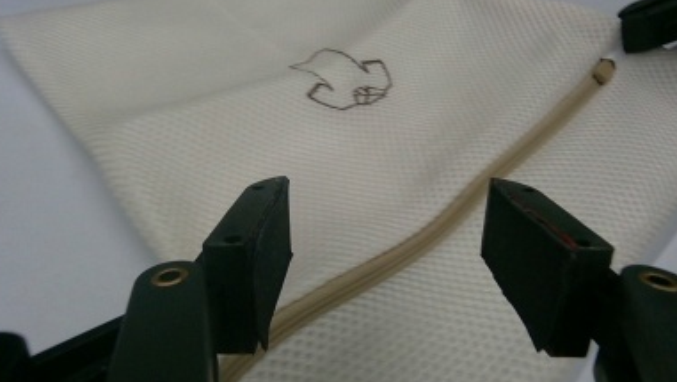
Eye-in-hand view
Query: For this image, determine the depth of the spot at (109, 230).
[A] 33.8 centimetres [B] 18.3 centimetres
Result: [B] 18.3 centimetres
Query: nearer the camera? the spot at (605, 61) or the zipper at pixel (445, 221)
[A] the zipper at pixel (445, 221) [B] the spot at (605, 61)
Result: [A] the zipper at pixel (445, 221)
Query: How much distance separates the camera from the spot at (125, 77)?
[A] 15.0 centimetres [B] 25.4 centimetres
Result: [B] 25.4 centimetres
Query: Does the camera see the spot at (596, 29) at a greater distance than the spot at (139, 169)?
[A] No [B] Yes
Result: [B] Yes
Query: How far from the camera would you say the spot at (635, 18) is?
[A] 22.7 centimetres [B] 3.3 centimetres [C] 11.9 centimetres [D] 6.3 centimetres
Result: [A] 22.7 centimetres
